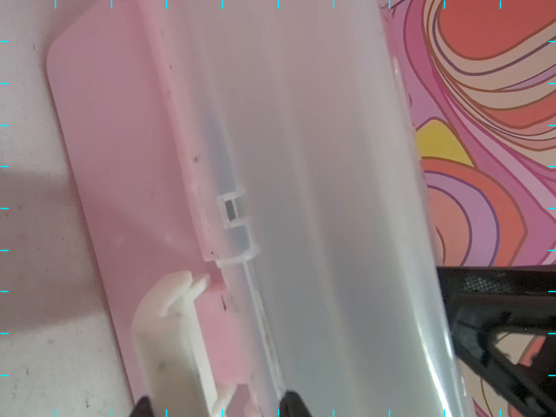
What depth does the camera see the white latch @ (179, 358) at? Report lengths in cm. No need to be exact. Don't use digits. Eight centimetres
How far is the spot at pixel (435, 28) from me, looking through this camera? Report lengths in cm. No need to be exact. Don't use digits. Sixty-eight centimetres
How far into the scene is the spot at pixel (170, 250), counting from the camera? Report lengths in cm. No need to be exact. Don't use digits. Thirteen centimetres
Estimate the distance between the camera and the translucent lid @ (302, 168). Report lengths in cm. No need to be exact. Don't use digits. Twelve centimetres
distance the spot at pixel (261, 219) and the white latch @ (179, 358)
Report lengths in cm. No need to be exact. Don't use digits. Five centimetres
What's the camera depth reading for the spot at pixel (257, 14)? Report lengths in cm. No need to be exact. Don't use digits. Eleven centimetres
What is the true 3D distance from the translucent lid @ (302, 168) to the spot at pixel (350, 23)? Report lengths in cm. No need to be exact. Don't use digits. Four centimetres
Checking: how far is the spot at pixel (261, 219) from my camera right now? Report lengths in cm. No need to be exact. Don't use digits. Twelve centimetres
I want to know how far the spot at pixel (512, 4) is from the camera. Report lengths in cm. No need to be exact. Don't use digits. Sixty-four centimetres
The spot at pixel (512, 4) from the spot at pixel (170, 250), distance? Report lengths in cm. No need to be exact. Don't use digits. Seventy-one centimetres
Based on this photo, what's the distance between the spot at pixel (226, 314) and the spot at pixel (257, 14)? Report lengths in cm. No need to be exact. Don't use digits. Nine centimetres
